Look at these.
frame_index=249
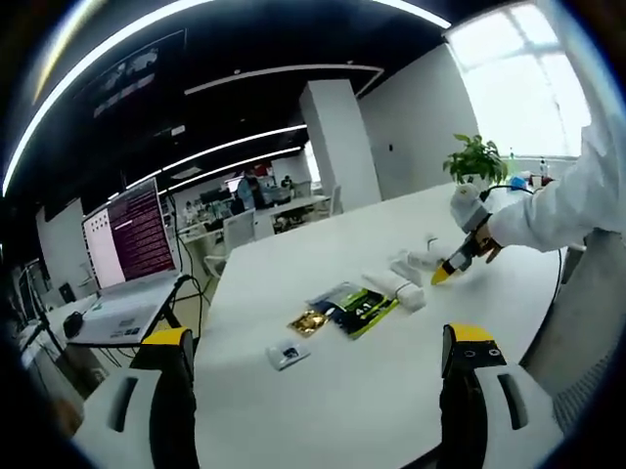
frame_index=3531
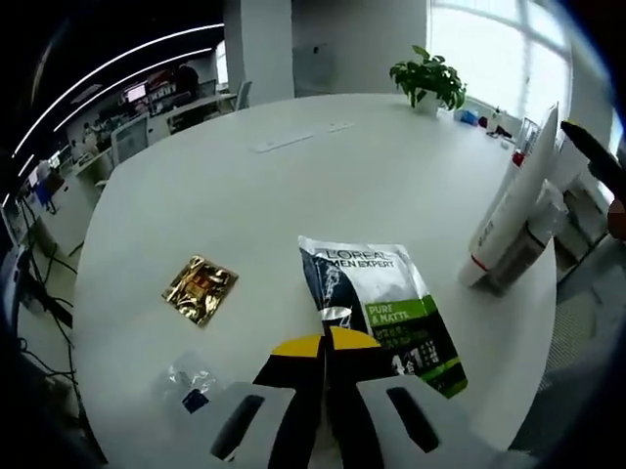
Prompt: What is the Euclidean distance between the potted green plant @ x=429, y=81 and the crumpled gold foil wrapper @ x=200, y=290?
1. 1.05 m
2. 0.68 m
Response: 1

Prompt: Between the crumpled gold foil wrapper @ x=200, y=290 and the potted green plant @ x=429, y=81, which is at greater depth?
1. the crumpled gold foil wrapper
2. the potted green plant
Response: 2

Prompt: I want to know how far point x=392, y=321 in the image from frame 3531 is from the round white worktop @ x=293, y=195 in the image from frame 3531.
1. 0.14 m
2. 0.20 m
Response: 2

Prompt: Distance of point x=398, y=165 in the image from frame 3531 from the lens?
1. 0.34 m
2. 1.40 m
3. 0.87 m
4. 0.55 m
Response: 1

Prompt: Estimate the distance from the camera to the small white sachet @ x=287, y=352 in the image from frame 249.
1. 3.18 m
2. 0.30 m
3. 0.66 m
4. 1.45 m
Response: 2

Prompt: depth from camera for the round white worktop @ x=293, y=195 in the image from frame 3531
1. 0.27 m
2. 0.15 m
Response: 1

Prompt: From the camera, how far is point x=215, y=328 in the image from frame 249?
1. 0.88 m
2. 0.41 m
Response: 2

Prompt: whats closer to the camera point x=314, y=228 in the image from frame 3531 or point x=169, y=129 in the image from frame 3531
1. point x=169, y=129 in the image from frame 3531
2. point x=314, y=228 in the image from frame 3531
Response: 2

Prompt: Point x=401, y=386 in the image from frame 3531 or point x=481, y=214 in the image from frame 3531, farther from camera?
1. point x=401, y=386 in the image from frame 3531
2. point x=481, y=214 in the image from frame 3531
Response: 2

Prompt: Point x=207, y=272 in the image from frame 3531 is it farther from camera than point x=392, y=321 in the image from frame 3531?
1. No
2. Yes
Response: 2

